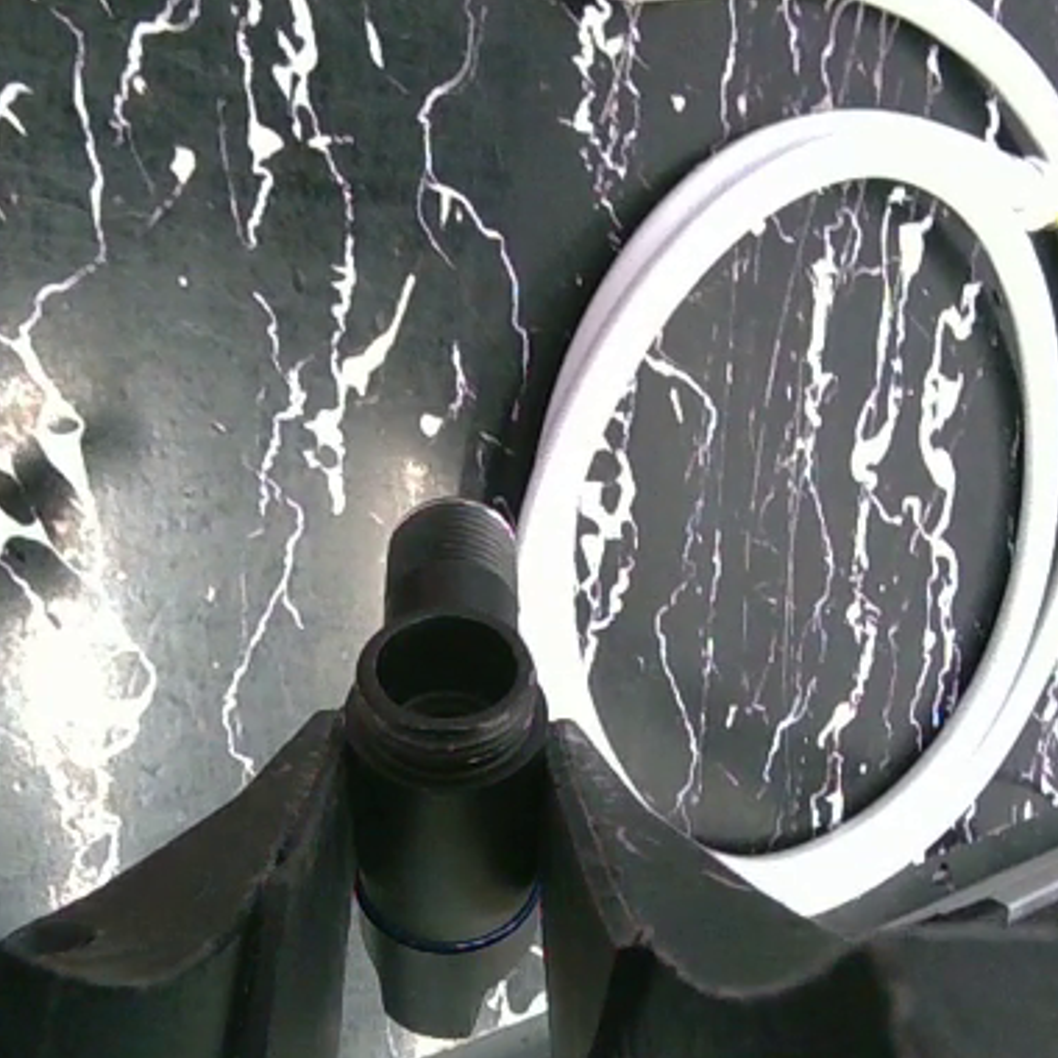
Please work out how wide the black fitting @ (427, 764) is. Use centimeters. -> 2.2
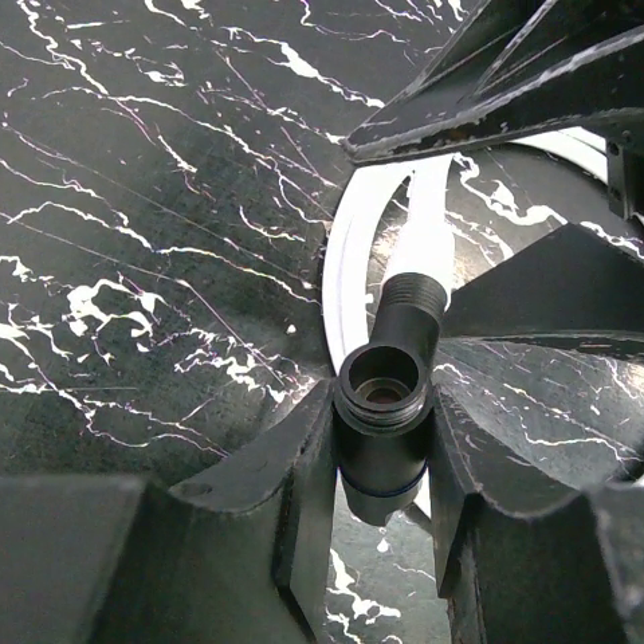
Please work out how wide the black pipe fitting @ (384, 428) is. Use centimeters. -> 2.2
